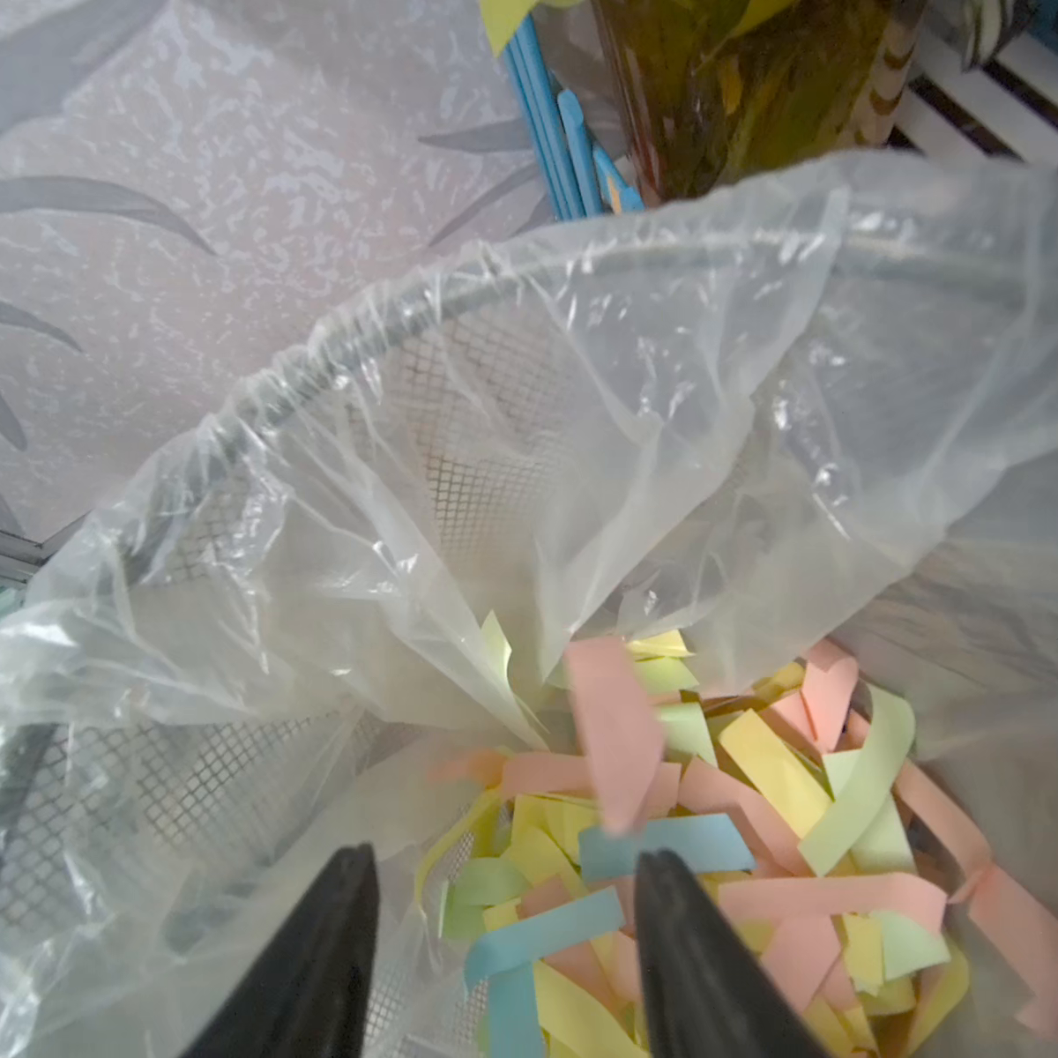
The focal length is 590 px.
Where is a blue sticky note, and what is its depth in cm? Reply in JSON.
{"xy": [705, 839], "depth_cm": 23.4}
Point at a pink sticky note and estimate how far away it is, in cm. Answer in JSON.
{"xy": [1028, 935], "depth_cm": 15.7}
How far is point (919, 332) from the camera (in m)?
0.087
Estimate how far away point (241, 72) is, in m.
0.334
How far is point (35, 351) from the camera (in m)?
0.422
